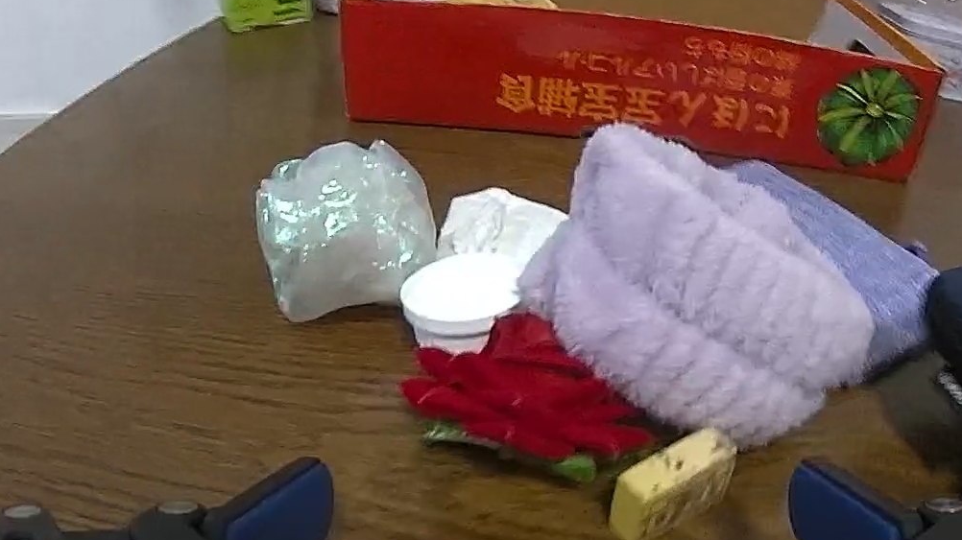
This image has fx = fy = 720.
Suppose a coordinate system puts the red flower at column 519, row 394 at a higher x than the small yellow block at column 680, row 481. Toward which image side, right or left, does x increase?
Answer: left
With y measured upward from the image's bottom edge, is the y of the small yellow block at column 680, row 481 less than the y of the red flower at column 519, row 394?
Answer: yes
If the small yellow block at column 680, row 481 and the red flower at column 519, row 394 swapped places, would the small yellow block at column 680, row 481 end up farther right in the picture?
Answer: no
